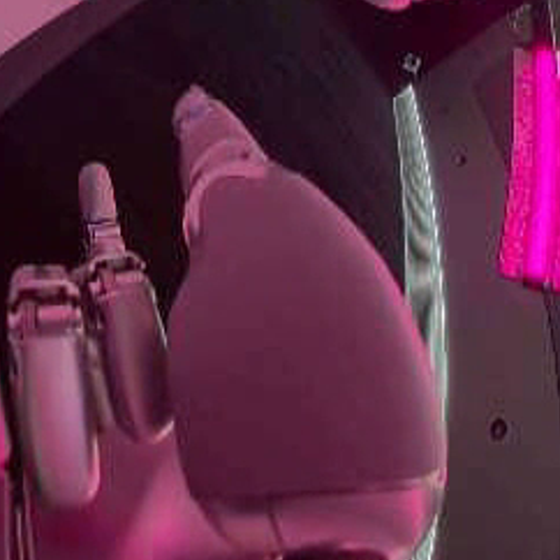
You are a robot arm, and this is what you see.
### Can you tell how far the point at (389, 59) is from the camera? Measure in meters.
approx. 2.4 m

### The point at (59, 8) — depth? Measure in meters.
approx. 0.2 m

### camera to the point at (376, 21) distance pls
Measure in meters.
approx. 2.2 m

### Report the point-to-point distance between the point at (389, 59) and the point at (376, 21). Measure in meters.
approx. 0.3 m

### what is distance of the point at (392, 100) to the camera
Measure in meters.
approx. 2.6 m

### I'm trying to figure out if the point at (26, 15) or the point at (5, 17) is closer to the camera. Which?
the point at (5, 17)

### the depth at the point at (415, 133)? Measure in meters.
approx. 2.3 m

